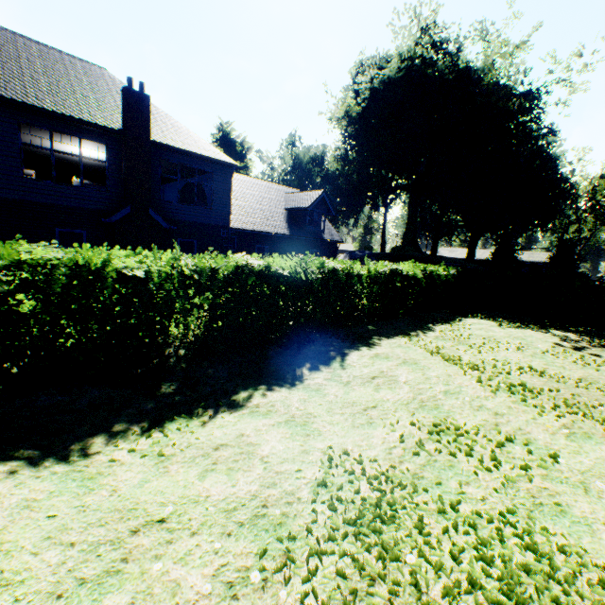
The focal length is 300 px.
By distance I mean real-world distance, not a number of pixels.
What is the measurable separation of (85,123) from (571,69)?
126 feet

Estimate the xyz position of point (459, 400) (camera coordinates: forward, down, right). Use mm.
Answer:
(6195, 2004, 3223)

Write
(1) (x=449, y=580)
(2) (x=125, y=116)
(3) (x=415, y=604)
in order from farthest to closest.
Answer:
(2) (x=125, y=116) > (1) (x=449, y=580) > (3) (x=415, y=604)

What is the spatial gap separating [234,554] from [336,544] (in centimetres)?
98

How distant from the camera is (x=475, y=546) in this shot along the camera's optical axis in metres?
3.00

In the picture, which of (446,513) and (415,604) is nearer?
(415,604)

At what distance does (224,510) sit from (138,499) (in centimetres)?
99

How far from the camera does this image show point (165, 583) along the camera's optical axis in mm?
2580

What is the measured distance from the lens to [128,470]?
12.6 feet

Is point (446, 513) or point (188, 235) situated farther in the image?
point (188, 235)

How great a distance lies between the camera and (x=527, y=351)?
10.1m

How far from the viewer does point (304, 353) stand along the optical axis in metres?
8.00

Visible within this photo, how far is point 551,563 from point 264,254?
62.1 ft

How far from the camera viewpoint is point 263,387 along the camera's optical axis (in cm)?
627

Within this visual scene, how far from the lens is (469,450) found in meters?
4.44

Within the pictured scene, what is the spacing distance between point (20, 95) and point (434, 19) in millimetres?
39785

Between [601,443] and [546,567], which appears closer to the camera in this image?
[546,567]

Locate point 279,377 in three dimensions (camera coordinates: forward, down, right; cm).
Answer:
(686, 171, -53)

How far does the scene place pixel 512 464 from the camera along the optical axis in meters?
4.38

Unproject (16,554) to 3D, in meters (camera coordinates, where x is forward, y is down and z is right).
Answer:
(2.63, 2.19, -2.49)

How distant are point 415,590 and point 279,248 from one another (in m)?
19.4

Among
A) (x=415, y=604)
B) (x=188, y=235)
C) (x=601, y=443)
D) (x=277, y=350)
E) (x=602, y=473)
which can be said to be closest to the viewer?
(x=415, y=604)

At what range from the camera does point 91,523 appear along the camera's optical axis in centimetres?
305
